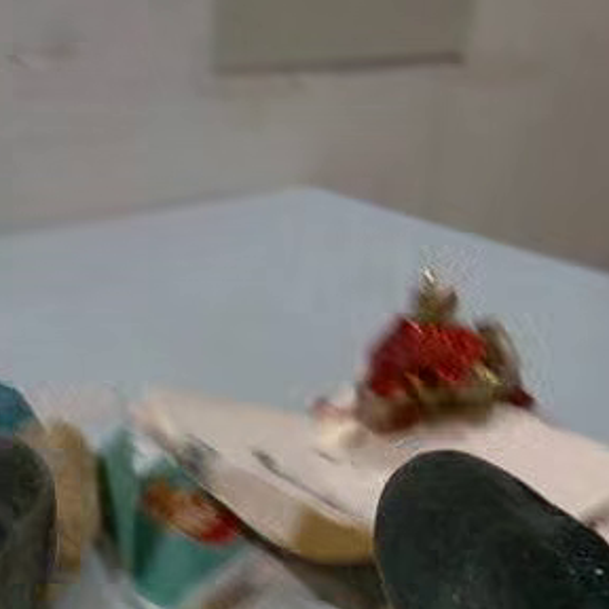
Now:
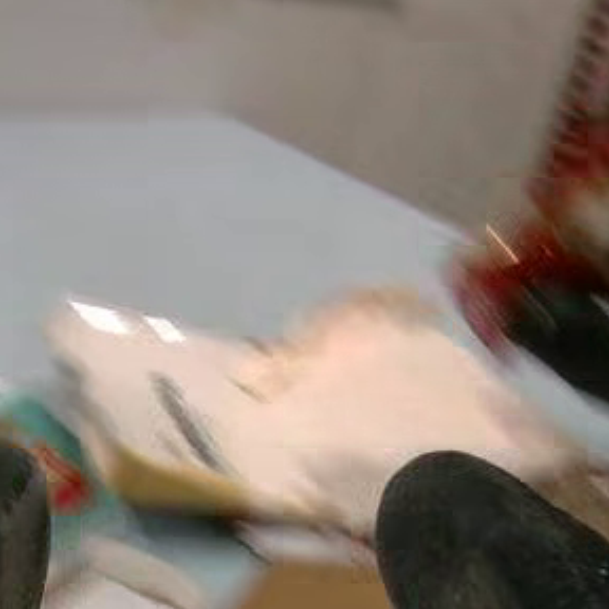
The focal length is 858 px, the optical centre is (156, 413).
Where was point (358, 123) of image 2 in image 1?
[440, 173]
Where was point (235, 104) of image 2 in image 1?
[319, 176]
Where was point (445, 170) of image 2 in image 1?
[534, 202]
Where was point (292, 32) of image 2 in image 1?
[363, 102]
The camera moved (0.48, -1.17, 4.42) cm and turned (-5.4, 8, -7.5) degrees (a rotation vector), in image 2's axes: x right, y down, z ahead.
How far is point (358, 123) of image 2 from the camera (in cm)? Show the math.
Same point in image 1: (440, 173)
Lens distortion: small
Corrected for the turn = (440, 173) rotated by (5.4, -8, 7.5) degrees = (352, 126)
Shift in x = 352 - 358 = -6 px, too small to triangulate
Depth by eye ~ 89.7 cm
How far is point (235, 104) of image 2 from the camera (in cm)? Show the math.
Same point in image 1: (319, 176)
Lens distortion: small
Corrected for the turn = (319, 176) rotated by (5.4, -8, 7.5) degrees = (236, 108)
Shift in y = 108 - 104 = 4 px, too small to triangulate
Depth by eye ~ 85.8 cm
